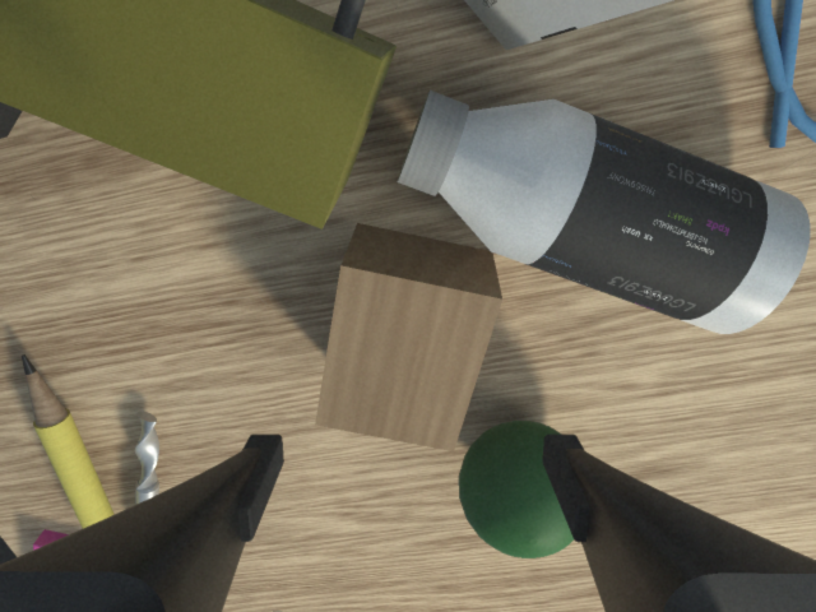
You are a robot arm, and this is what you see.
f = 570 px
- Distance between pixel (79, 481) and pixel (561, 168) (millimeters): 268
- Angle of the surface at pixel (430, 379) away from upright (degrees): 90
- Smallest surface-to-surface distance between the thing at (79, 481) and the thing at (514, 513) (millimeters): 184
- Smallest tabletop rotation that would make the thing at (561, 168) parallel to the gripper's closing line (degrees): 20
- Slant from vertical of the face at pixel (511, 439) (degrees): 1
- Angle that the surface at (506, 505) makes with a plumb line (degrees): 53
